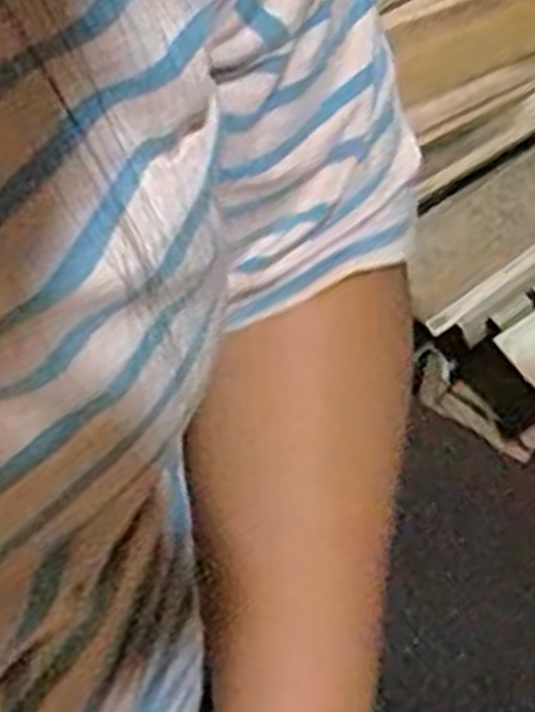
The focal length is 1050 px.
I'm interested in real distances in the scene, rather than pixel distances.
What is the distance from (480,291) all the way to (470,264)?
1.7 cm

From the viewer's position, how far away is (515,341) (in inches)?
22.20

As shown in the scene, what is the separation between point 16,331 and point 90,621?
11.2cm

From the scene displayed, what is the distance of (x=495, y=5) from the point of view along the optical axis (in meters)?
0.83

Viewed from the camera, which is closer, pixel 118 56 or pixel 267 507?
pixel 118 56

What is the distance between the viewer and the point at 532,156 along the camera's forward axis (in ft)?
2.01

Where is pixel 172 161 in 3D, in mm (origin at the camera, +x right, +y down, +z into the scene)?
(-22, -46, 245)

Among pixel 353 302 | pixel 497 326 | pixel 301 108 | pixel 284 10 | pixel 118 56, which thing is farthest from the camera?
pixel 497 326

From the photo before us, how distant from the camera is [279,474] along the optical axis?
0.34 metres

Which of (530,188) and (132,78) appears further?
(530,188)

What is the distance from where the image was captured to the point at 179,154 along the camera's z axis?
0.811ft

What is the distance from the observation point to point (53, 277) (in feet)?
0.69

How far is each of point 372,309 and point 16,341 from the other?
0.17 m

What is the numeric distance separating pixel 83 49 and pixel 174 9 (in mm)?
29

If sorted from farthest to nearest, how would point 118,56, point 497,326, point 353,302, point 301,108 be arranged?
point 497,326, point 353,302, point 301,108, point 118,56

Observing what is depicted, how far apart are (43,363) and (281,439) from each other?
0.14 m

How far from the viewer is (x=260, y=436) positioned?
341 mm

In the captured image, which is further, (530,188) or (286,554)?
(530,188)

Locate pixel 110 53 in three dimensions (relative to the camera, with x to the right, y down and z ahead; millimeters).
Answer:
(-32, -62, 213)

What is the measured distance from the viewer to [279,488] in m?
0.34

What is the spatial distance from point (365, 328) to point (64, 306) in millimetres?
161

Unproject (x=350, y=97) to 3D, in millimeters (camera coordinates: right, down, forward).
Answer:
(26, -81, 321)

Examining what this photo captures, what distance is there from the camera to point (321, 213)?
13.27 inches
